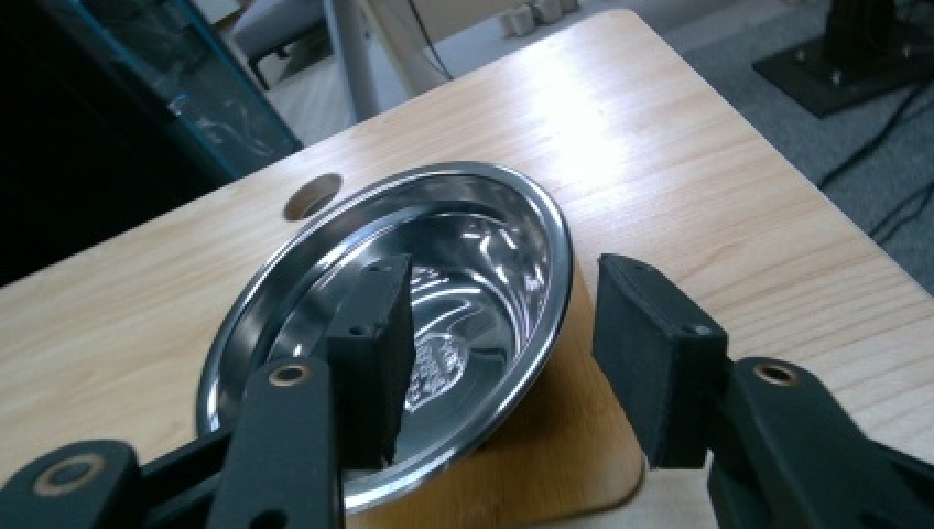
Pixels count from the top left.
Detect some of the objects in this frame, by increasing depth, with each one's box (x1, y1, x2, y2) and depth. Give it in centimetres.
wooden cutting board: [348, 269, 643, 529], 14.8 cm
black cable: [817, 79, 932, 190], 99.4 cm
black metal stand: [753, 0, 934, 117], 113.5 cm

